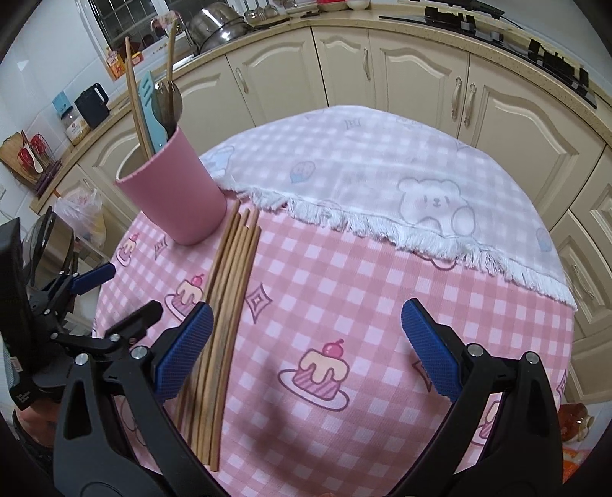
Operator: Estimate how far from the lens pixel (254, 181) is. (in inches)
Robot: 10.4 inches
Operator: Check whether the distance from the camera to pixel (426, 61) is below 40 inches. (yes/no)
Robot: yes
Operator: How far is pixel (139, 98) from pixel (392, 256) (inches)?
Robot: 11.7 inches
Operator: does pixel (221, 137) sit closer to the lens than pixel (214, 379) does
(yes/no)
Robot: no
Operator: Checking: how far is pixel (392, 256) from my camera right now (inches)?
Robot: 7.2 inches
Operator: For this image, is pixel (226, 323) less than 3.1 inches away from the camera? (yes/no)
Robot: no
